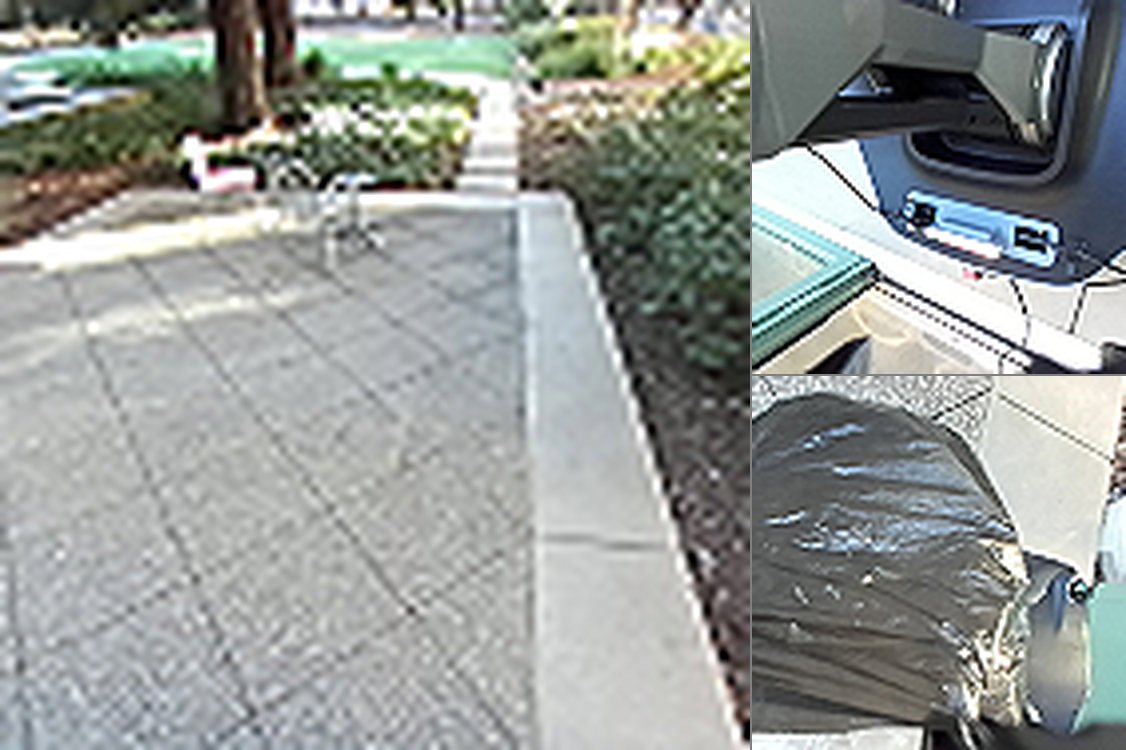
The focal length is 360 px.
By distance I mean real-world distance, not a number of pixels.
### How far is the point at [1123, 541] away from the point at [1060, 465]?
roughly 39 cm

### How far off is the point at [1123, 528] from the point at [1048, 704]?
roughly 90 cm

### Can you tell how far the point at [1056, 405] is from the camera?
roughly 121 cm

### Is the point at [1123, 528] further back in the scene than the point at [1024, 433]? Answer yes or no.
yes

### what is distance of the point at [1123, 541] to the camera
roughly 138 cm

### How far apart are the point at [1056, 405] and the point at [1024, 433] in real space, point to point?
roughly 17 cm

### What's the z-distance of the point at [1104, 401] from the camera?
roughly 133 cm

